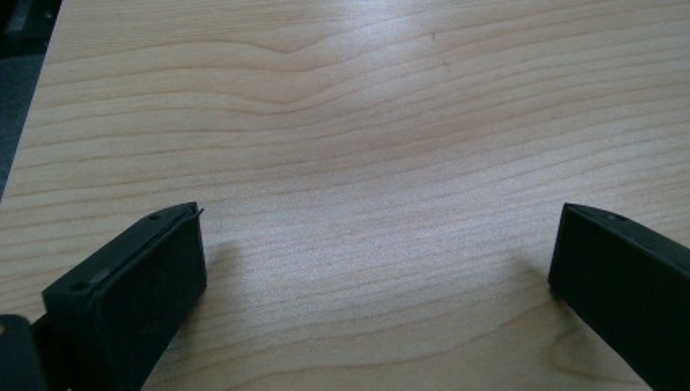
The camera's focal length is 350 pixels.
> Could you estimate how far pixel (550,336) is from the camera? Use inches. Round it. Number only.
4
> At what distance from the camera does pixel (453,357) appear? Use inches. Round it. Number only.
4
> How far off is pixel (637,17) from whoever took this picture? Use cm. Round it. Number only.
14
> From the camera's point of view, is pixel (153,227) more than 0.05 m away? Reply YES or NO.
YES
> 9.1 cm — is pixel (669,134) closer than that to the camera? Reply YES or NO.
NO
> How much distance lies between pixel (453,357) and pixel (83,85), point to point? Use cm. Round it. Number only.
16
